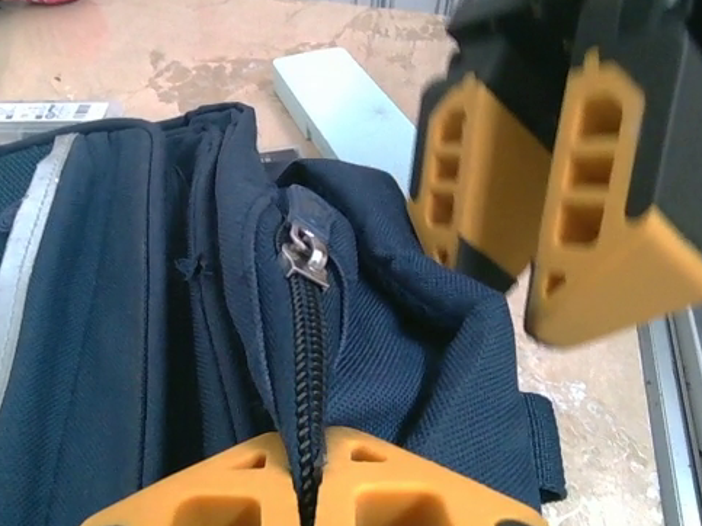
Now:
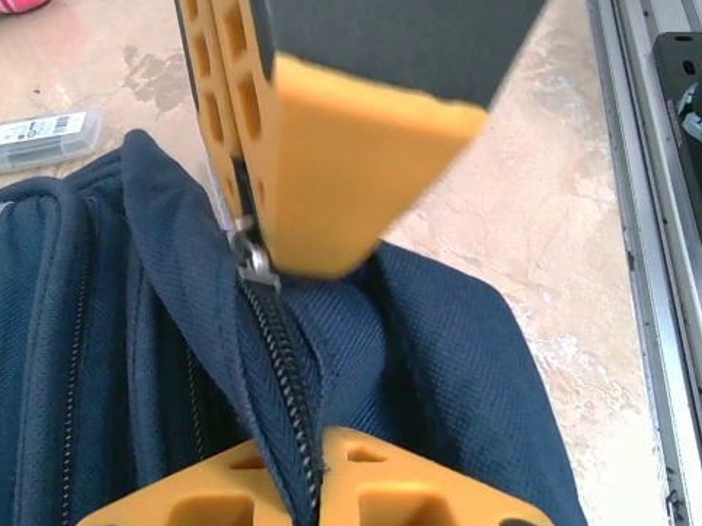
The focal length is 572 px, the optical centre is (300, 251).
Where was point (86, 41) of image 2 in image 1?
[113, 40]
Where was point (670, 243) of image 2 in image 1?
[675, 307]
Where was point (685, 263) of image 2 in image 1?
[690, 327]
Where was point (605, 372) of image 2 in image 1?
[612, 421]
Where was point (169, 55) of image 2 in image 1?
[195, 65]
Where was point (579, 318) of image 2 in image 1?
[587, 366]
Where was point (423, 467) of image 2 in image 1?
on the gripper
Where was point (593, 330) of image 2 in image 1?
[601, 379]
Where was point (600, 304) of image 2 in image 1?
[609, 355]
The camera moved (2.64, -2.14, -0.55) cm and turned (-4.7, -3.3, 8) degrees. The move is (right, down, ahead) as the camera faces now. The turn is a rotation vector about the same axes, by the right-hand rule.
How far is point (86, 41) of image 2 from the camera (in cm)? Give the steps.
In image 1: (113, 40)
Lens distortion: small
Without the rotation = (113, 40) rotated by (4.7, 3.3, -8) degrees = (112, 16)
Shift in x = 112 − 86 = 26 px
Pixels from centre = 112 − 300 = -188 px
Depth = (focal length × move right − pixels from centre × move ahead) / shift = (572 × 2.64 − (-188) × (-0.55)) / 26 = (1510.08 − 103.4) / 26 = 1406.68 / 26 = 54.1 cm
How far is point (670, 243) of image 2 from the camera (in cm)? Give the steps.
In image 1: (675, 307)
Lens distortion: small
Without the rotation = (675, 307) rotated by (4.7, 3.3, -8) degrees = (725, 204)
Shift in x = 725 − 670 = 55 px
Pixels from centre = 725 − 300 = 425 px
Depth = (focal length × move right − pixels from centre × move ahead) / shift = (572 × 2.64 − 425 × (-0.55)) / 55 = (1510.08 − (-233.75)) / 55 = 1743.83 / 55 = 31.7 cm
